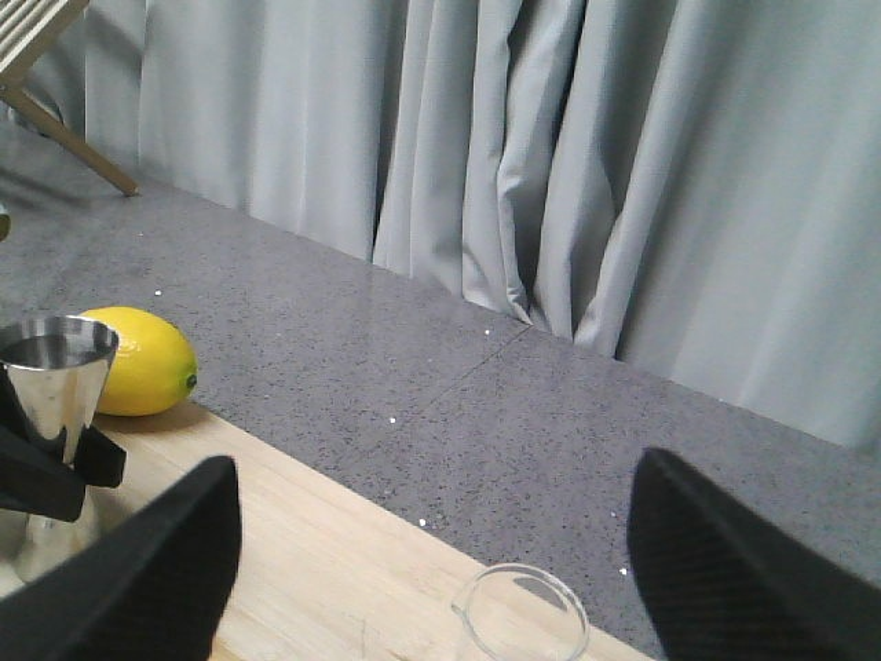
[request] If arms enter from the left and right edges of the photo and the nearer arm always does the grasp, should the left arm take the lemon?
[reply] yes
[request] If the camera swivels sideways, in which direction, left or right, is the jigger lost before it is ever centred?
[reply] right
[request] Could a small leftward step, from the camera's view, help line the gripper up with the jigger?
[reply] yes
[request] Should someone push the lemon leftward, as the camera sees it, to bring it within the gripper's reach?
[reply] no
